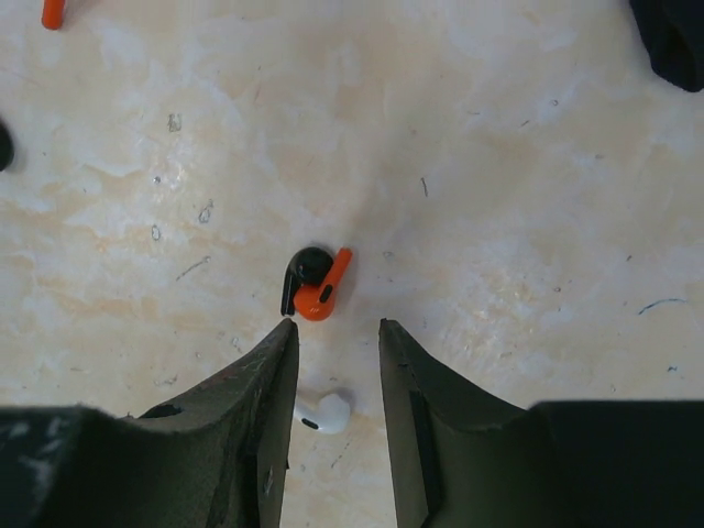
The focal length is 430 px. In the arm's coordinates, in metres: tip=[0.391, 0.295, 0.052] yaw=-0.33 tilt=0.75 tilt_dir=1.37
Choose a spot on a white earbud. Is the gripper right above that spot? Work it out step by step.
White earbud: pixel (328, 418)
Spot straight below the gripper: (351, 305)
Offset right in the picture: about -0.008 m
Offset up in the picture: about -0.047 m
Picture right, in the arm's axes = (cos(yaw), sin(yaw)) = (cos(-0.33), sin(-0.33)) = (0.946, -0.324)
Picture up, in the arm's axes = (-sin(yaw), cos(yaw)) = (0.324, 0.946)
Move = offset right * picture right + offset up * picture up = -0.008 * (0.946, -0.324) + (-0.047) * (0.324, 0.946) = (-0.023, -0.042) m
New position = tip + move = (0.391, 0.295) + (-0.023, -0.042) = (0.368, 0.253) m
Length of the move = sqrt((-0.023)^2 + (-0.042)^2) = 0.048 m
Lined up (within 0.02 m)? 0.048 >= 0.02, so no
